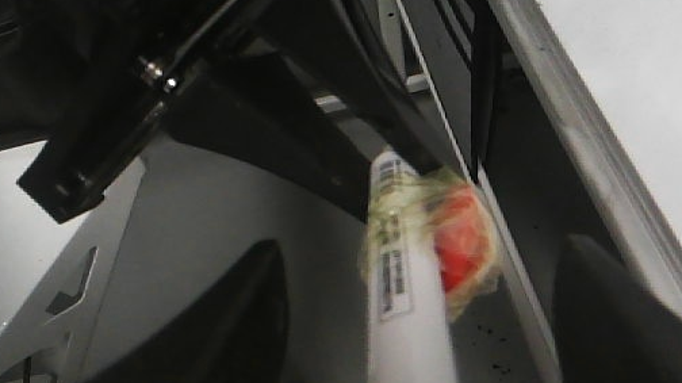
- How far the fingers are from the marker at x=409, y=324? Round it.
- 1 cm
